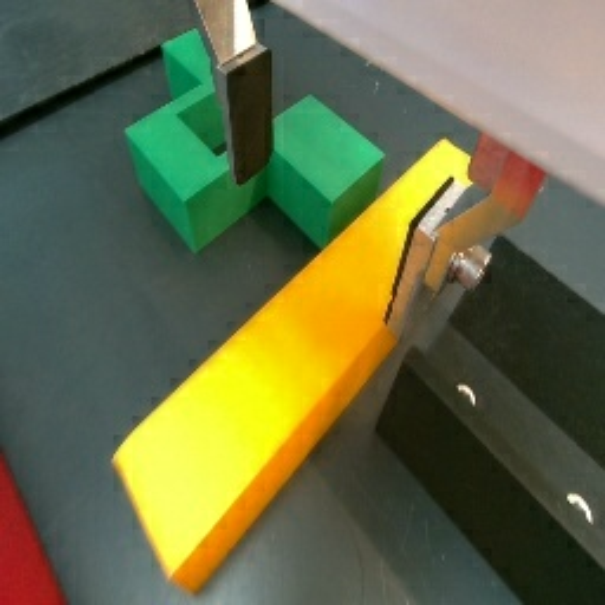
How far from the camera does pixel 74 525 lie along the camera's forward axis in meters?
0.145

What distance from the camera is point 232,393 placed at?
0.434ft

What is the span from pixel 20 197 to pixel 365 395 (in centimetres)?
22.4

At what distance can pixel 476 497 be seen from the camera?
0.130 m

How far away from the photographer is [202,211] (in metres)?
0.198

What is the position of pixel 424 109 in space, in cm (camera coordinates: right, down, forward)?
(9.9, -11.2, 28.2)

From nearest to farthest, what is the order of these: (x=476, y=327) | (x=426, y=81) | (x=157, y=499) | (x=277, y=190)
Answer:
(x=426, y=81)
(x=157, y=499)
(x=476, y=327)
(x=277, y=190)

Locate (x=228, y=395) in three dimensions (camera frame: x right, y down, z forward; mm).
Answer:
(-24, 24, 132)

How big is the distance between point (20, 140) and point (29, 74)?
35 mm

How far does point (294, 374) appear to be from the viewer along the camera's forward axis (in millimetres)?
137

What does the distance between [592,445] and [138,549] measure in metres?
0.190

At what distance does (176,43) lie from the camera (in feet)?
0.834

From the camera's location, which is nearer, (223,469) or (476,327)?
(223,469)

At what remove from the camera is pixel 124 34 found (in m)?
0.282

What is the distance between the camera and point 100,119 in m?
0.263

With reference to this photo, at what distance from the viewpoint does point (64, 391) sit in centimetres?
17.0

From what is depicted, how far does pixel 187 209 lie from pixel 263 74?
65 millimetres

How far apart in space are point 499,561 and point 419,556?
29 millimetres

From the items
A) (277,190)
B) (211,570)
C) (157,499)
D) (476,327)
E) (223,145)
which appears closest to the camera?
(157,499)

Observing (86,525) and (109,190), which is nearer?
(86,525)

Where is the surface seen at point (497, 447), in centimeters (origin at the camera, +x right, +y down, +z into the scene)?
(6.3, 3.3, 11.4)

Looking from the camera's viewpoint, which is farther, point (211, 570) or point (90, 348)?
point (90, 348)

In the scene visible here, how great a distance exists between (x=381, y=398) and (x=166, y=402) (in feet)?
0.318
